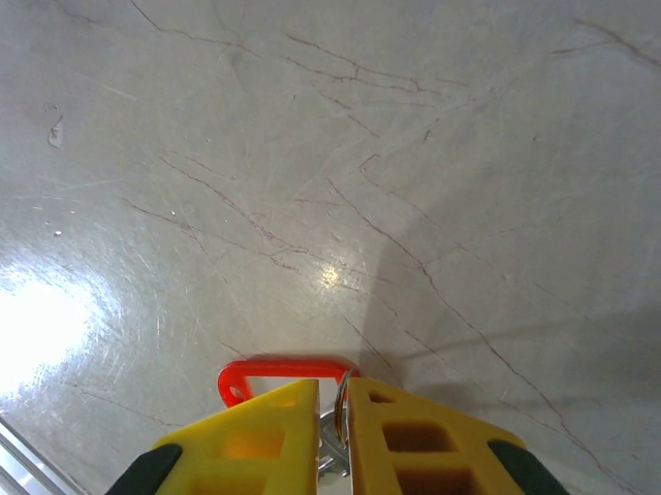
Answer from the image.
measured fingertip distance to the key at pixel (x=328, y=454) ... 3.0 cm
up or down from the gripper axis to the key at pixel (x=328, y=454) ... down
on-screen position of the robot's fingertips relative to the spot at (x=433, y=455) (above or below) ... above
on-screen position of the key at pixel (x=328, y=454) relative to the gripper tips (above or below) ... below
